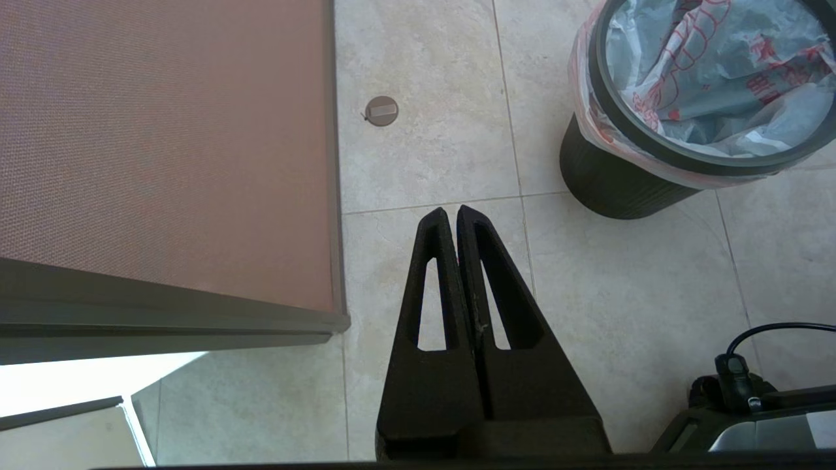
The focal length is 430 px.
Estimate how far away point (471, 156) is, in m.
0.729
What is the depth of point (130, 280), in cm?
21.3
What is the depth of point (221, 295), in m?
0.296
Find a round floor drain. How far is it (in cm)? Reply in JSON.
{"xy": [381, 108], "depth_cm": 76.5}
